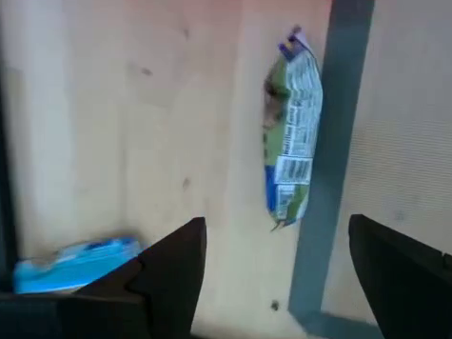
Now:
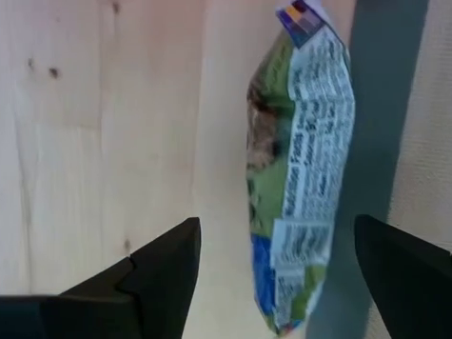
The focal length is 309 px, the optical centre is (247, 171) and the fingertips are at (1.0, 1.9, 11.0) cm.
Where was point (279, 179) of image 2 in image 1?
[280, 133]
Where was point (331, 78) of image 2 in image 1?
[309, 77]
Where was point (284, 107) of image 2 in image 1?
[285, 93]
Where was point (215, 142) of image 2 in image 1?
[243, 114]
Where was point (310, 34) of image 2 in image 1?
[296, 54]
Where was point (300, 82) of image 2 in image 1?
[292, 79]
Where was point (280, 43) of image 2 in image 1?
[280, 59]
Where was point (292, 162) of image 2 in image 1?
[288, 124]
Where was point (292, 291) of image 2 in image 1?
[288, 199]
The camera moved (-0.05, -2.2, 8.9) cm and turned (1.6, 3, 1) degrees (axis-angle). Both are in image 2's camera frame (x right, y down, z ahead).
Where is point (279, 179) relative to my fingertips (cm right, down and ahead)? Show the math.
In image 1: (280, 133)
Lens distortion: small
With the camera's turn undone = (280, 133) rotated by (-1.6, -3, -1) degrees = (263, 141)
Parallax in y = 141 - 179 = -38 px
Pixels from centre = 141 - 171 = -30 px
Depth = (focal length * move down - pixels from centre * move ahead) / parallax = (309 * (-2.2) - (-30) * 8.9) / (-38) = (-679.8 - (-267)) / (-38) = -412.8 / (-38) = 10.9 cm
Right of the camera = (x - centre x) * depth / focal length = (279 - 247) * 10.9 / 309 = 1.1 cm
Down from the camera = (y - centre y) * depth / focal length = (179 - 171) * 10.9 / 309 = 0.3 cm
Offset = (right, down, depth) - fingertips = (1.1, 0.3, 10.9) - (1.0, 1.9, 11.0) = (0.1, -1.6, -0.1) cm
If I closed now, would that point be between the fingertips? maybe
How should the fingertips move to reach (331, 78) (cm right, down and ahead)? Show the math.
In image 1: (309, 77)
Lens distortion: small
With the camera's turn undone = (309, 77) rotated by (-1.6, -3, -1) degrees = (290, 86)
Parallax in x = 290 - 331 = -41 px
Pixels from centre = 290 - 247 = 43 px
Depth = (focal length * move right - pixels from centre * move ahead) / parallax = (309 * (-0.05) - 43 * 8.9) / (-41) = (-15.45 - 382.7) / (-41) = -398.15 / (-41) = 9.7 cm
Right of the camera = (x - centre x) * depth / focal length = (331 - 247) * 9.7 / 309 = 2.6 cm
Down from the camera = (y - centre y) * depth / focal length = (78 - 171) * 9.7 / 309 = -2.9 cm
Offset = (right, down, depth) - fingertips = (2.6, -2.9, 9.7) - (1.0, 1.9, 11.0) = (1.6, -4.8, -1.3) cm
If I closed now, would that point be between the fingertips? no
